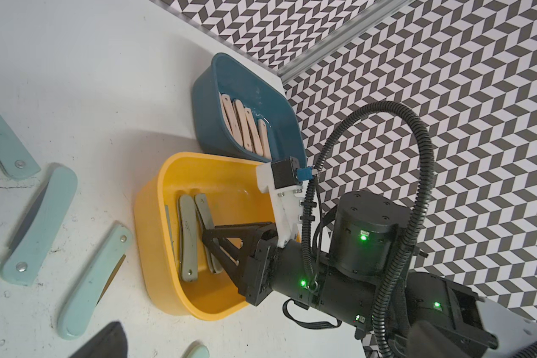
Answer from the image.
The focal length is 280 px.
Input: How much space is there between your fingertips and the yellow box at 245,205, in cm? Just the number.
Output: 38.1
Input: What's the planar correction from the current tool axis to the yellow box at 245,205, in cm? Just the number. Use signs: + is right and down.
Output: [-1.3, 18.0]
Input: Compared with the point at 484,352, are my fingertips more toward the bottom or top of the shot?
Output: top
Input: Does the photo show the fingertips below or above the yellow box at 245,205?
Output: below
